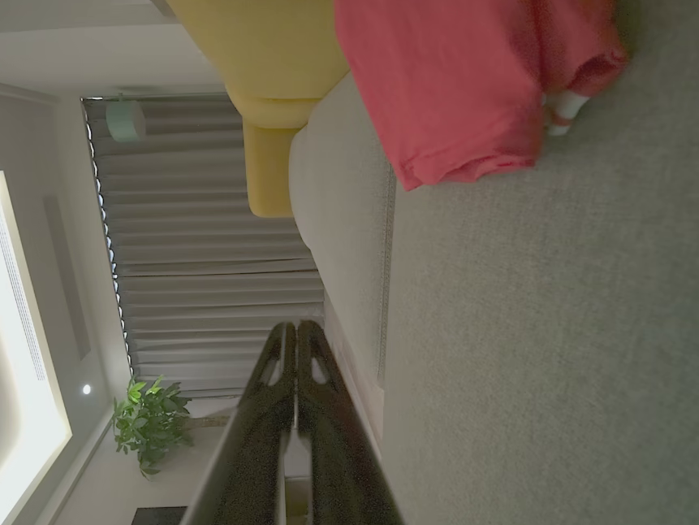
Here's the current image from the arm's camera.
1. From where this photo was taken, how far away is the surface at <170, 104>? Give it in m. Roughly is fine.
Approximately 3.26 metres.
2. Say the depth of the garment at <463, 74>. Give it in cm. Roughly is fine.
Approximately 18 centimetres.
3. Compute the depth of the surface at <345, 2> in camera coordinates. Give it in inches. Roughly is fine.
Approximately 10 inches.
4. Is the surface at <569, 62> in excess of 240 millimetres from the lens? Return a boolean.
False
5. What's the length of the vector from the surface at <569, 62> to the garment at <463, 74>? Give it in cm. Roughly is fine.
Approximately 5 centimetres.
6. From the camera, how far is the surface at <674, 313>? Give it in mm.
Approximately 125 millimetres.
